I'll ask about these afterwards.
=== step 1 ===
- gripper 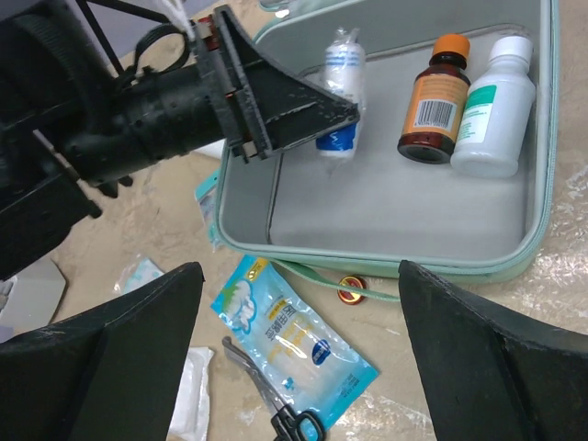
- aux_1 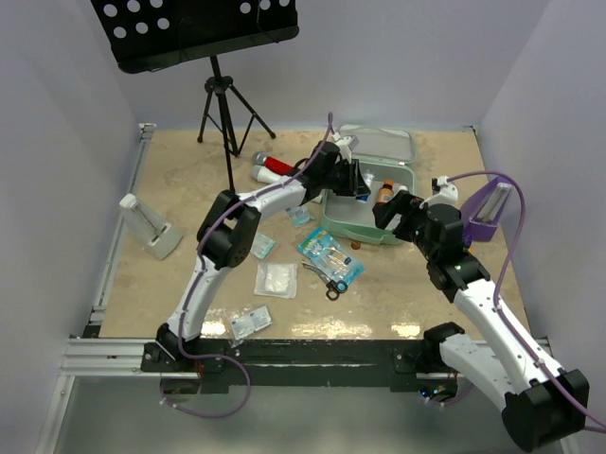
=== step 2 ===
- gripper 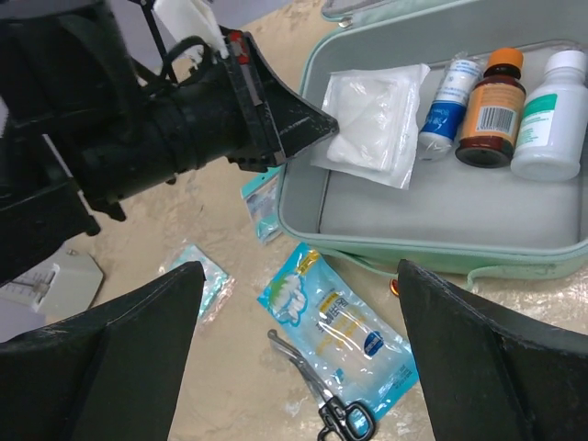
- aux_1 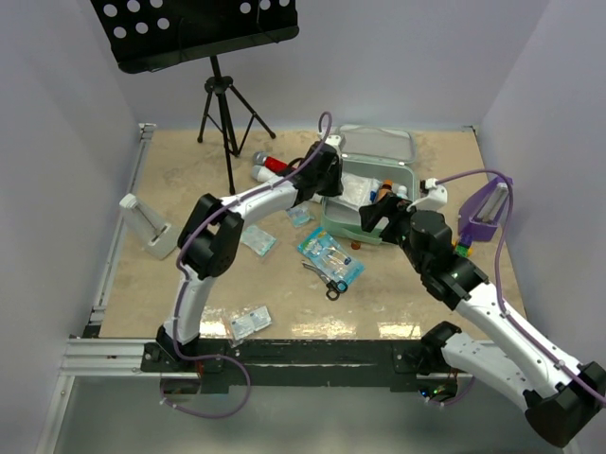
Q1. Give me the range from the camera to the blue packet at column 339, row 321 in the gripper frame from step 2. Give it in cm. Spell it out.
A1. Thirty-five centimetres

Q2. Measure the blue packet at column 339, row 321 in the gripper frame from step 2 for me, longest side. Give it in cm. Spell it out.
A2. Seventeen centimetres

